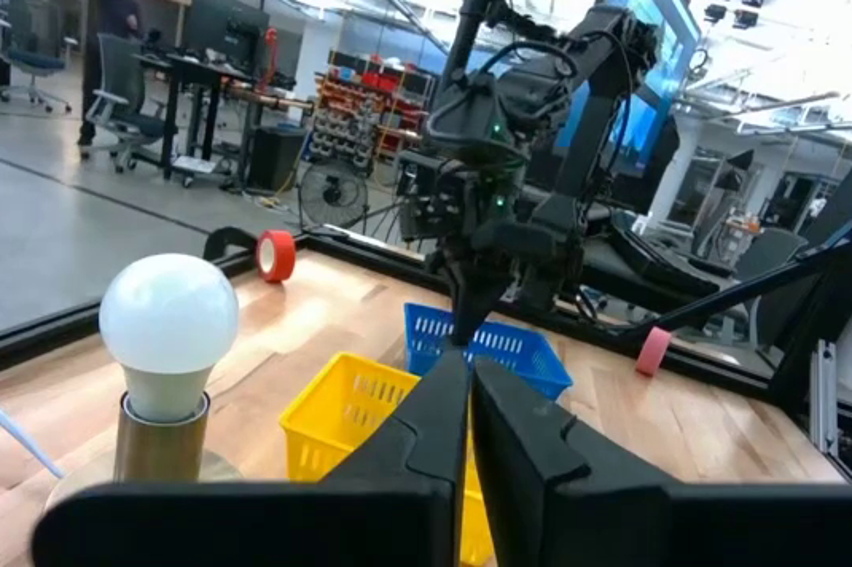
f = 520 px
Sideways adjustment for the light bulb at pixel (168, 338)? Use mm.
left by 114 millimeters
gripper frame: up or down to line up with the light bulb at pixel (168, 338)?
down
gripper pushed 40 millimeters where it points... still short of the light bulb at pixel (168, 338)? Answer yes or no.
yes
